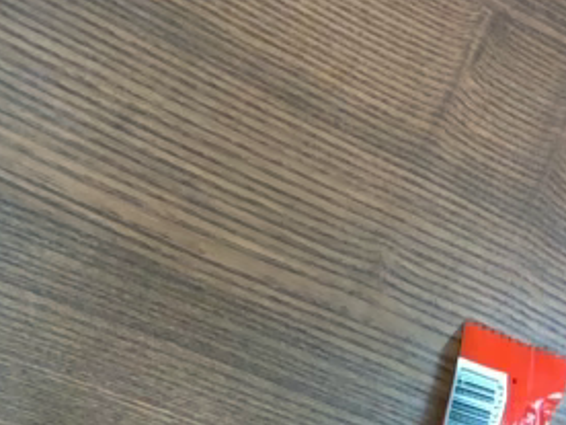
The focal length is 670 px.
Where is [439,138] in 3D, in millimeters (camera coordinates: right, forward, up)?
(42, 185, 20)

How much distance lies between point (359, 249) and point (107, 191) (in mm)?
67

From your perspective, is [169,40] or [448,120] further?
[448,120]

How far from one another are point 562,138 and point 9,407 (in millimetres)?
165

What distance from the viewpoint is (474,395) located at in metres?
0.18

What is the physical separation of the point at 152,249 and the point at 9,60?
0.185ft

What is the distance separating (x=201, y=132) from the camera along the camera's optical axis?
167mm

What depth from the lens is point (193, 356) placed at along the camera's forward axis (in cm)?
16.7

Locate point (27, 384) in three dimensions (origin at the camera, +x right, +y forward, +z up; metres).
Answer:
(-0.062, 0.155, -0.042)

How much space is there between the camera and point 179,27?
0.17 metres

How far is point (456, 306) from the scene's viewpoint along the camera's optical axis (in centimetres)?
18.8

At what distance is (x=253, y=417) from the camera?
0.563ft

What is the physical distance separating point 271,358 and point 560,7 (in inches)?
4.96

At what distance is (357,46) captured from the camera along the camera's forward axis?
17.8 cm

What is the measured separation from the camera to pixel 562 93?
7.71 inches

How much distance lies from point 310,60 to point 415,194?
0.148 ft

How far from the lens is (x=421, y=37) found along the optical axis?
0.18 meters

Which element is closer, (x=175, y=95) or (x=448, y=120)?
(x=175, y=95)

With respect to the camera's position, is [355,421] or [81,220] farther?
[355,421]

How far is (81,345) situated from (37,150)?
0.05 m

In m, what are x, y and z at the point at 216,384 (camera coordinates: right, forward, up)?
(-0.017, 0.169, -0.044)
